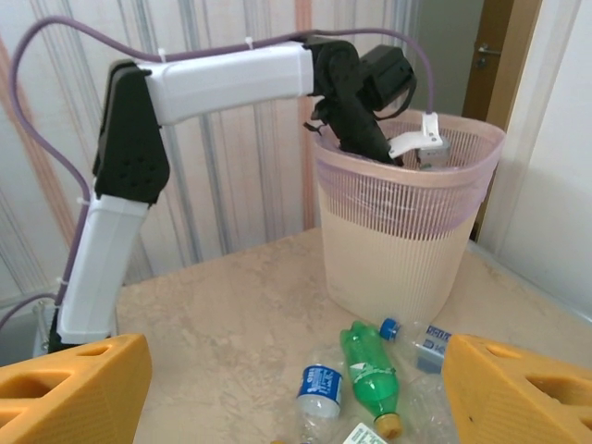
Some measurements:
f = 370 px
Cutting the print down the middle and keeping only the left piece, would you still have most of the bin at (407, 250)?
no
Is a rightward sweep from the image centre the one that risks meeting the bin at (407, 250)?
yes
